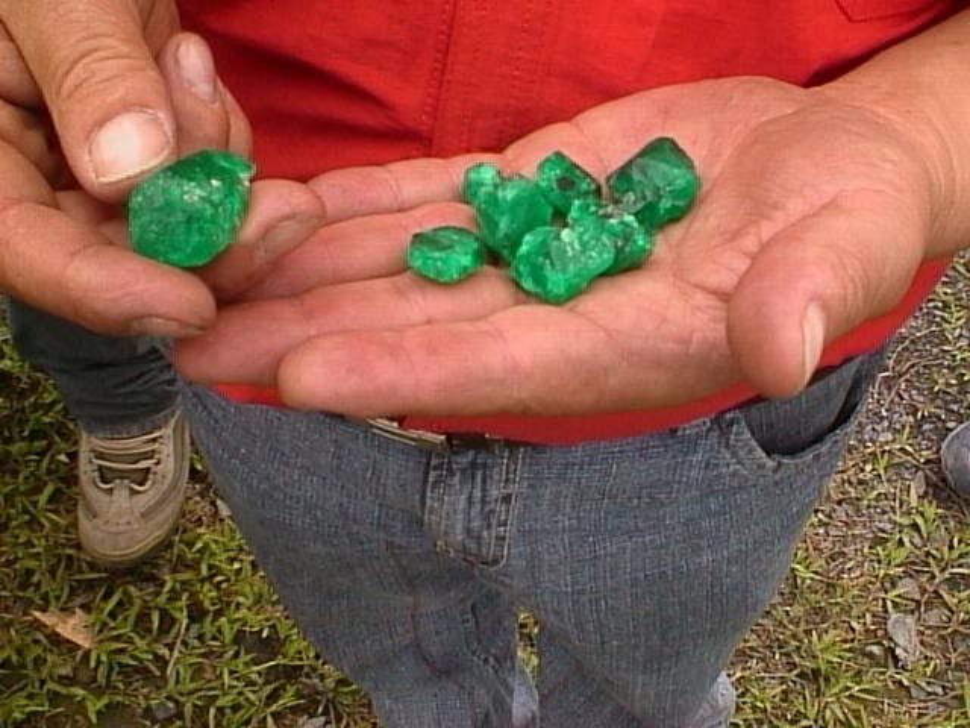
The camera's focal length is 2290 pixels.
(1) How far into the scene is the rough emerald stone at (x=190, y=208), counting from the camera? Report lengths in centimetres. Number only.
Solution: 50.8
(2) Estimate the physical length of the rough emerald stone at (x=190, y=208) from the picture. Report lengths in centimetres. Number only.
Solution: 3.2
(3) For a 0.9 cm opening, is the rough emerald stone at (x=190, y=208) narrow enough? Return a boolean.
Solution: false
